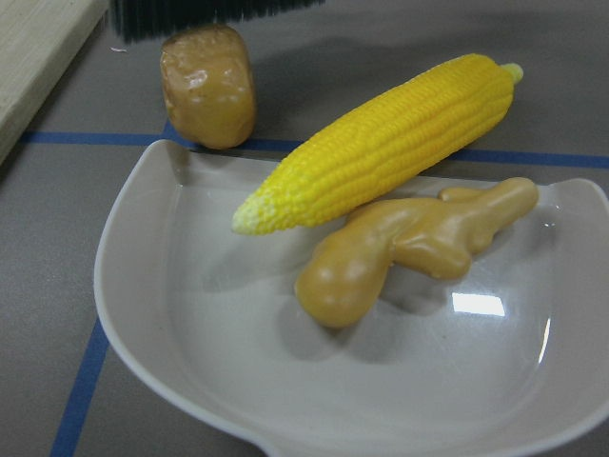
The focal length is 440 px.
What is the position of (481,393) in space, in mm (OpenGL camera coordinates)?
(77, -71, -193)

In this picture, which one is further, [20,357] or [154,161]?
[154,161]

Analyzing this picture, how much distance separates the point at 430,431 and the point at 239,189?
158mm

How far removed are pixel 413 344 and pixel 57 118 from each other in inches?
10.51

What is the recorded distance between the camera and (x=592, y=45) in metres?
0.332

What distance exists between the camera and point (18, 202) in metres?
0.257

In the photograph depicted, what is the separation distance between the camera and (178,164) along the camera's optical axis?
0.268m

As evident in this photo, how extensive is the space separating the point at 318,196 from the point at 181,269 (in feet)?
0.270

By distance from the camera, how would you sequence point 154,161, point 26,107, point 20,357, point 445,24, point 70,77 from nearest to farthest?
1. point 20,357
2. point 154,161
3. point 26,107
4. point 70,77
5. point 445,24

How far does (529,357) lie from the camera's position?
20.2 cm

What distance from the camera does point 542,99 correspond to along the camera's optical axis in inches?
11.76

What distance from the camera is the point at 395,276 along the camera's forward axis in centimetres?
22.5

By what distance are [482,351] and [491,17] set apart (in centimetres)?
27.9

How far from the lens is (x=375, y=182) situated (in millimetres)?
220

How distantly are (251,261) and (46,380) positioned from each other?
0.355ft

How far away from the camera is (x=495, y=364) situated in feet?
0.657

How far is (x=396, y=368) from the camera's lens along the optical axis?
200 mm

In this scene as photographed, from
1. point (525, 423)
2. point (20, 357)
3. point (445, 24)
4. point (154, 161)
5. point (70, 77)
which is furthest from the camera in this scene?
point (445, 24)

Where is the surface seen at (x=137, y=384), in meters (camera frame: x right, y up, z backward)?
(-0.075, -0.069, -0.199)

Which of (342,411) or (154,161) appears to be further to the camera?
(154,161)

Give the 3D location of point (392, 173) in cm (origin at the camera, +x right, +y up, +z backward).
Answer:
(4.4, 2.9, -22.4)

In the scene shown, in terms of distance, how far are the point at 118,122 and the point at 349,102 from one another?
0.155 m
